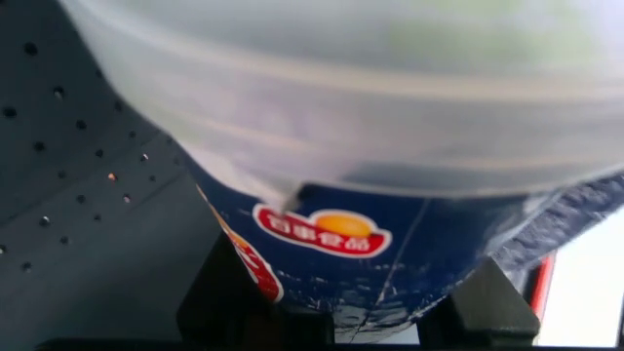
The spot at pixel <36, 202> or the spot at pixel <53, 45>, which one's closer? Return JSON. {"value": "spot at pixel <53, 45>"}
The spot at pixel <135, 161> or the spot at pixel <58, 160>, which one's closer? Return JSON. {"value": "spot at pixel <58, 160>"}
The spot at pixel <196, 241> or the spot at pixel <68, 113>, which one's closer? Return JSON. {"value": "spot at pixel <68, 113>"}
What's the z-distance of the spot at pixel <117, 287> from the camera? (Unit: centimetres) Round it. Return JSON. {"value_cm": 23}
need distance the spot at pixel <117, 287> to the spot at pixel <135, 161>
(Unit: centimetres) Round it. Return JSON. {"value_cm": 9}
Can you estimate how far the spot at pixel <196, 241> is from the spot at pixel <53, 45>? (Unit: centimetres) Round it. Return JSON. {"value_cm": 16}
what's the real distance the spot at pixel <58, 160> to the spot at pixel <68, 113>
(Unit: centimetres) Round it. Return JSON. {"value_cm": 3}
